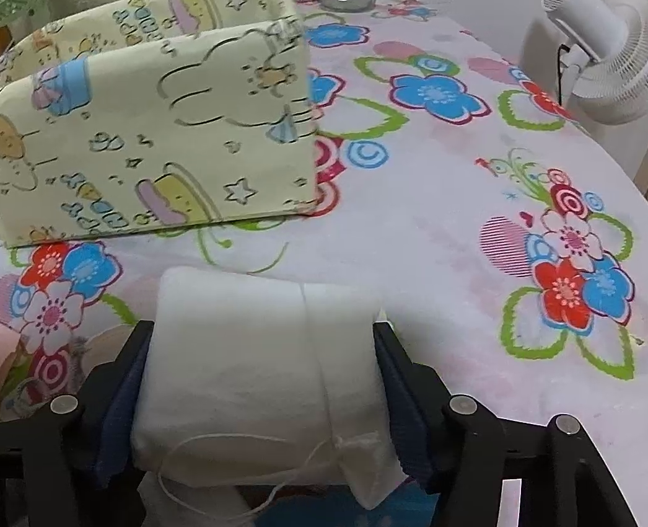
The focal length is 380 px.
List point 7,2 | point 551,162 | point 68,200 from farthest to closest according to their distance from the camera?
point 7,2 → point 551,162 → point 68,200

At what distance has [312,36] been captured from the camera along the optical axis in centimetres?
36.2

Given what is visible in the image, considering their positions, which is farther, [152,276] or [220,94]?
[152,276]

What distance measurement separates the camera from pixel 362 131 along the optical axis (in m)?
0.236

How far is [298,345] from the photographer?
0.330ft

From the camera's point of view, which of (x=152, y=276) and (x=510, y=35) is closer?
(x=152, y=276)

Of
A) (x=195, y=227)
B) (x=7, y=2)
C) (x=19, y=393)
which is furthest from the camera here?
(x=7, y=2)

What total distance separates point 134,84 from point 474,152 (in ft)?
0.644

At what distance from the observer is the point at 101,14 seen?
0.643ft

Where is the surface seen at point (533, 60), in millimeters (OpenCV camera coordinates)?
(476, -416, 651)

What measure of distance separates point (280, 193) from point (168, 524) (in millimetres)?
143

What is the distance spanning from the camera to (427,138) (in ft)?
0.756

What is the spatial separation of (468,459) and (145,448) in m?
0.073

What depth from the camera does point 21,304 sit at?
0.154m

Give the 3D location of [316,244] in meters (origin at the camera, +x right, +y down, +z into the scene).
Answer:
(-0.003, -0.009, 0.178)

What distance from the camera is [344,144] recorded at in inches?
8.94

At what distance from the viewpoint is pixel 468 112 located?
0.831ft

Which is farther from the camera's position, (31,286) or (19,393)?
(31,286)

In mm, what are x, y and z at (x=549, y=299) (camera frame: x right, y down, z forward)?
(105, 19, 155)

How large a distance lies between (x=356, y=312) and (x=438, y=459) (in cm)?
5.6

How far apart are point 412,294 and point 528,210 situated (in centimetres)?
9.1

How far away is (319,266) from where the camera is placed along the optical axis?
0.170 m

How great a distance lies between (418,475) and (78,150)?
6.60 inches
